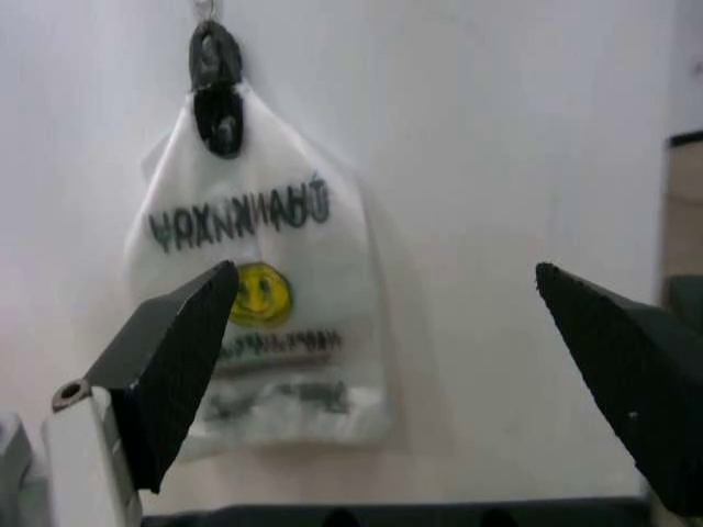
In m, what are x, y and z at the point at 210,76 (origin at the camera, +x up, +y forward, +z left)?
(0.166, 0.418, 0.163)

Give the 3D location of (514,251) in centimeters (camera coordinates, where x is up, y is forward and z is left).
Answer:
(1.2, 45.3, -21.0)

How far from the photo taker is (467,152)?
433 mm

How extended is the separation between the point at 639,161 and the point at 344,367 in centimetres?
39.8

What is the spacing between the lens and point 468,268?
467 mm

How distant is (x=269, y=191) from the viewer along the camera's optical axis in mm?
444

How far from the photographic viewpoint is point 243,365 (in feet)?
1.68

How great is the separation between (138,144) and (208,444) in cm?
33.2

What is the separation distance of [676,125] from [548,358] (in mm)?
247

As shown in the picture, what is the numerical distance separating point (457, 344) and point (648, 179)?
266 millimetres

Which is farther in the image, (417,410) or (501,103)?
(417,410)

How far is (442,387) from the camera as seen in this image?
20.24 inches

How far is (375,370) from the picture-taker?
0.47m

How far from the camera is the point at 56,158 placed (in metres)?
0.52

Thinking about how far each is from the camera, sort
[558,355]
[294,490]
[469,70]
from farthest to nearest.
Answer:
[294,490]
[558,355]
[469,70]

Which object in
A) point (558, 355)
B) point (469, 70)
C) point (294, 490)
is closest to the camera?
point (469, 70)

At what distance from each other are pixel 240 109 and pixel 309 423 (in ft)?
1.07

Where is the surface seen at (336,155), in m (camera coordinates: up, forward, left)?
(0.104, 0.455, 0.016)

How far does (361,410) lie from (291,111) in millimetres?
305

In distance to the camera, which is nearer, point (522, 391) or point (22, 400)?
point (522, 391)

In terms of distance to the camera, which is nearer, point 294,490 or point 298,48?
point 298,48

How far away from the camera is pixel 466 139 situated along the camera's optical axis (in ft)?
1.41

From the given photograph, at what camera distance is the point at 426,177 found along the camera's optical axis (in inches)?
17.59
